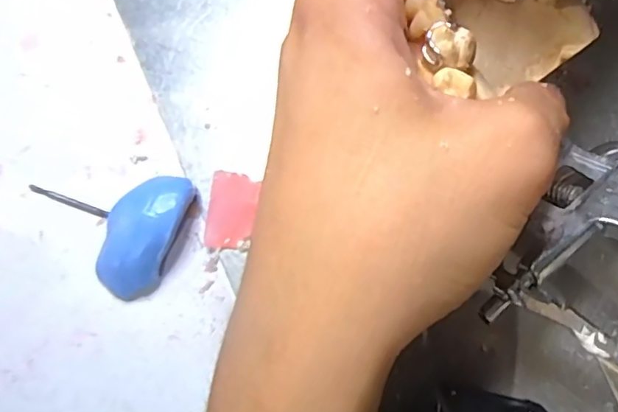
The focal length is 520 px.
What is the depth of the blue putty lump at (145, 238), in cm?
18.8
